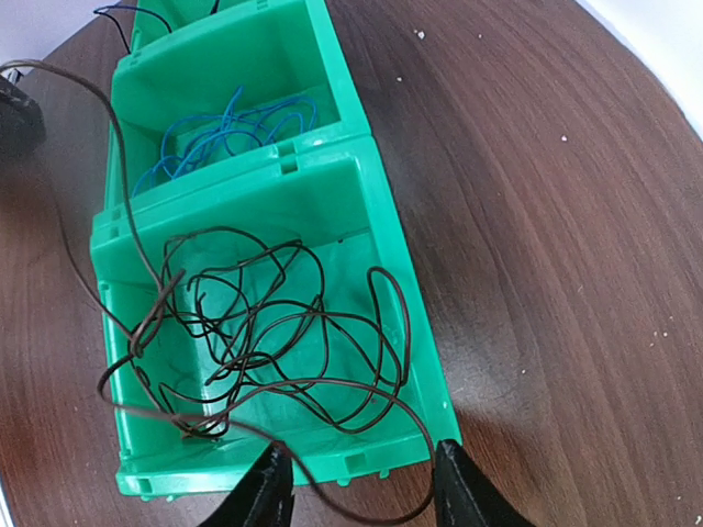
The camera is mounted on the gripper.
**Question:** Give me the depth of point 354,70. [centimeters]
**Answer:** 25.4

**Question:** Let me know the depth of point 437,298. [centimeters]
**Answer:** 20.0

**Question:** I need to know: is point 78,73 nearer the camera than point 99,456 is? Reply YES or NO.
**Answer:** NO

